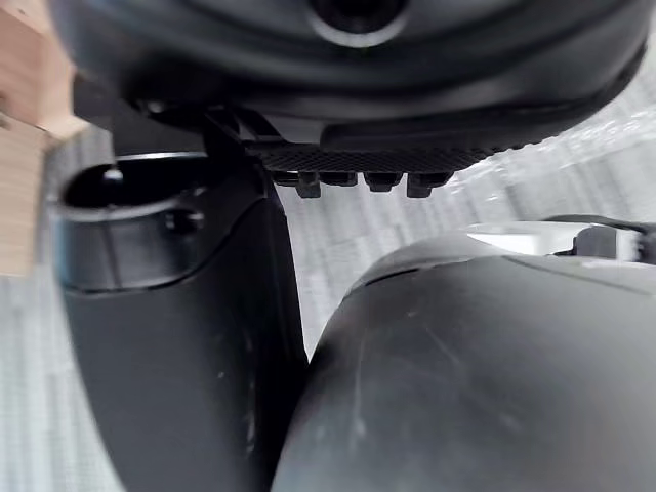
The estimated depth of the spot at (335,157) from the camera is 0.077 m.
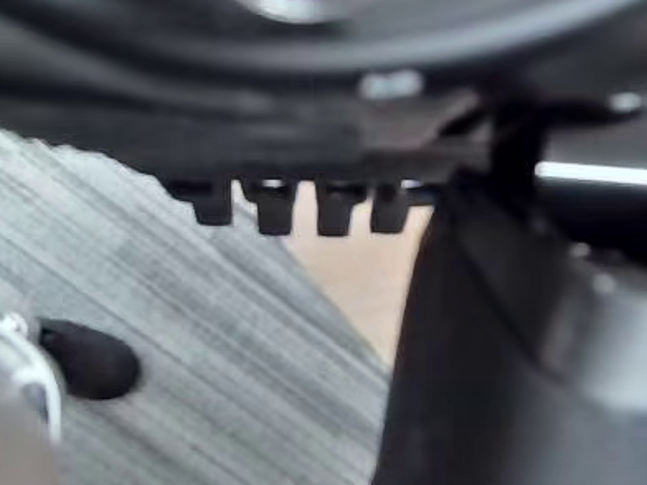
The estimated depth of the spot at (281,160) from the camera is 0.073 m.
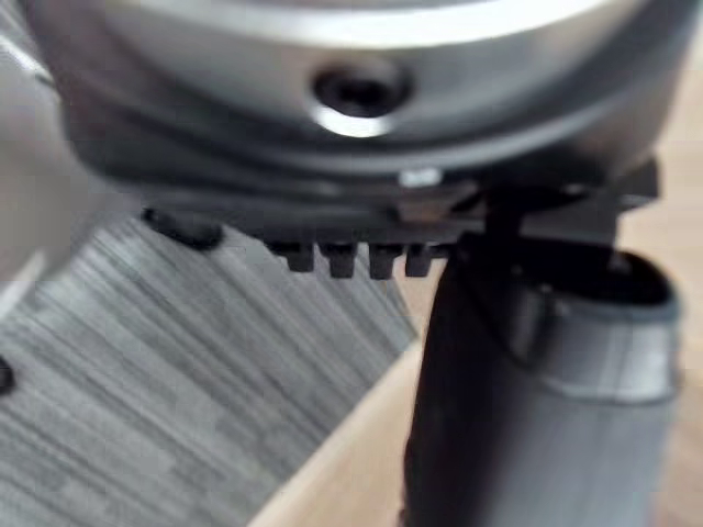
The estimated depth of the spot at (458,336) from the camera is 0.051 m.
